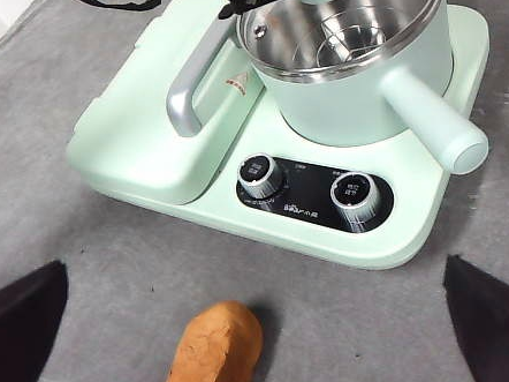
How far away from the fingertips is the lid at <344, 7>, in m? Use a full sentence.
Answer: Measured at the fingertips, my distance to the lid at <344, 7> is 0.315m.
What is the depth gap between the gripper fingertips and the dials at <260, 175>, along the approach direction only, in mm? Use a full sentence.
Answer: Depth-wise, along the approach, the dials at <260, 175> lies in front of the fingers by 275mm.
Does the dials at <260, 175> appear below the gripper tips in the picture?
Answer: No.
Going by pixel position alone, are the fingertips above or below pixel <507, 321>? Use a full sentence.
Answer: In the picture, the fingertips are above pixel <507, 321>.
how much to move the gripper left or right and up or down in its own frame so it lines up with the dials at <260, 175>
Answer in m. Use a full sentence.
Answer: In the gripper's own frame, pointing the fingers straight at the dials at <260, 175> calls for a shift of 0.004m to the right and 0.097m down.
